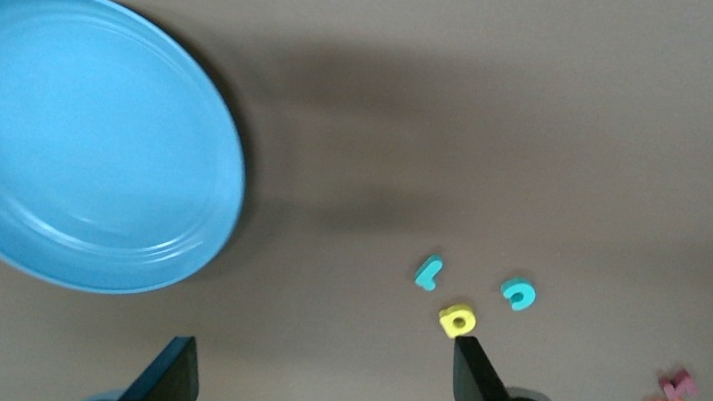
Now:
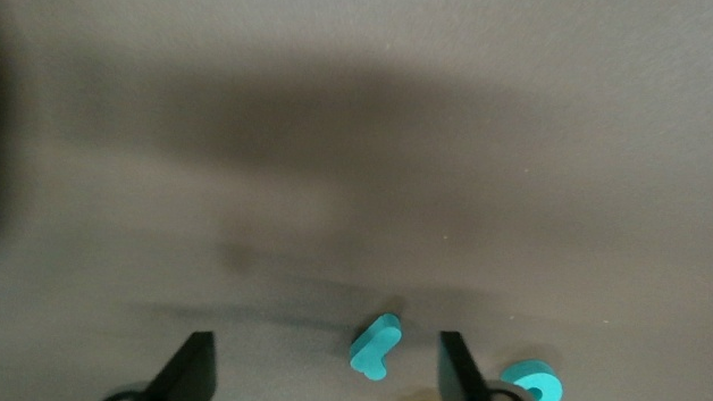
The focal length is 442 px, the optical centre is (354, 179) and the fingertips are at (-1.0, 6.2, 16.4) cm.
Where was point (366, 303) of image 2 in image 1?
[421, 249]
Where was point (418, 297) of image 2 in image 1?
[450, 244]
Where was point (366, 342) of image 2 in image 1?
[423, 270]
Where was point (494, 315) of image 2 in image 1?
[493, 251]
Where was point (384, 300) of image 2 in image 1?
[431, 247]
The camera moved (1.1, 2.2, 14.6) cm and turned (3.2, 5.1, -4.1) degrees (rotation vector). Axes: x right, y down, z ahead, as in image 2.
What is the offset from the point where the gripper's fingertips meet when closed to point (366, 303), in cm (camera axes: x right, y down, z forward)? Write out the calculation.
Match in image 1: (421, 249)
Lens distortion: small
With the camera's turn undone = (421, 249) rotated by (-3.2, -5.1, 4.1) degrees = (376, 277)
Shift in y = 277 − 303 = -26 px
Pixels from centre = 277 − 179 = 98 px
Depth = (focal length × move down − pixels from centre × move ahead) / shift = (442 × 2.2 − 98 × 14.6) / (-26) = (972.4 − 1430.8) / (-26) = -458.4 / (-26) = 17.6 cm
Right of the camera = (x − centre x) × depth / focal length = (366 − 354) × 17.6 / 442 = 0.5 cm
Down from the camera = (y − centre y) × depth / focal length = (303 − 179) × 17.6 / 442 = 4.9 cm
Offset = (right, down, depth) − fingertips = (0.5, 4.9, 17.6) − (-1.0, 6.2, 16.4) = (1.5, -1.3, 1.2) cm
Is that point where the fingertips would close? maybe
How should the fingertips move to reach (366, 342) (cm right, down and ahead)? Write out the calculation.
Match in image 1: (423, 270)
Lens distortion: small
With the camera's turn undone = (423, 270) rotated by (-3.2, -5.1, 4.1) degrees = (376, 298)
Shift in y = 298 − 342 = -44 px
Pixels from centre = 298 − 179 = 119 px
Depth = (focal length × move down − pixels from centre × move ahead) / shift = (442 × 2.2 − 119 × 14.6) / (-44) = (972.4 − 1737.4) / (-44) = -765 / (-44) = 17.4 cm
Right of the camera = (x − centre x) × depth / focal length = (366 − 354) × 17.4 / 442 = 0.5 cm
Down from the camera = (y − centre y) × depth / focal length = (342 − 179) × 17.4 / 442 = 6.4 cm
Offset = (right, down, depth) − fingertips = (0.5, 6.4, 17.4) − (-1.0, 6.2, 16.4) = (1.5, 0.2, 1.0) cm
Is that point where the fingertips would close? maybe
